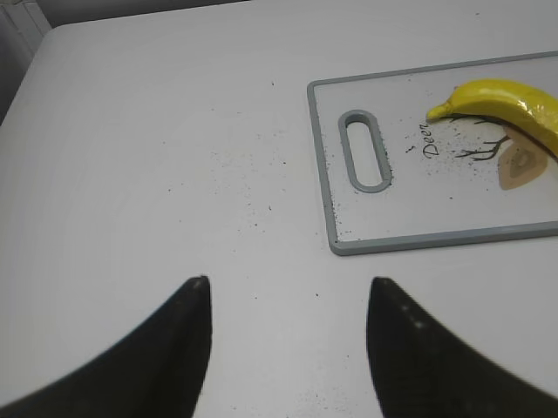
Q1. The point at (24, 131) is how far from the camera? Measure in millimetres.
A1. 509 millimetres

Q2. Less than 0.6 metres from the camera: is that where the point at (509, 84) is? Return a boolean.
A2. true

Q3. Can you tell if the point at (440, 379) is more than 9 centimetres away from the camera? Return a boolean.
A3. false

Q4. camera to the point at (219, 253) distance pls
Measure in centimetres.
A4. 38.2 centimetres

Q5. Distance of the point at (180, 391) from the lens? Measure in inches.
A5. 3.5 inches

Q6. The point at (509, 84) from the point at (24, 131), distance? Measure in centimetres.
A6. 53.2 centimetres

